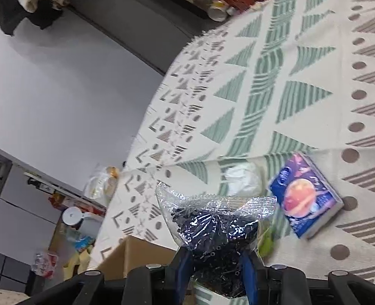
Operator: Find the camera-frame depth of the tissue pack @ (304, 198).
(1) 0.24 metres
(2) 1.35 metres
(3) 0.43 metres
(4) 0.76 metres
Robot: 1
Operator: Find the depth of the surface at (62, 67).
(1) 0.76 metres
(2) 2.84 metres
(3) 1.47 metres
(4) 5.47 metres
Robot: 3
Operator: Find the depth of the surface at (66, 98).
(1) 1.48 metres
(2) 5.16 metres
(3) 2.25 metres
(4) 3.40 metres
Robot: 1
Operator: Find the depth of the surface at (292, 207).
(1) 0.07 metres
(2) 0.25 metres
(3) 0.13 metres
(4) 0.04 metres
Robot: 2
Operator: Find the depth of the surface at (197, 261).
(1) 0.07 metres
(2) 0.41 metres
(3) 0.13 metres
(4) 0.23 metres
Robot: 3
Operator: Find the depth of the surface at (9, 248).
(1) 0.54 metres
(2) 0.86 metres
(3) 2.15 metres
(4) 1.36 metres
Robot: 3
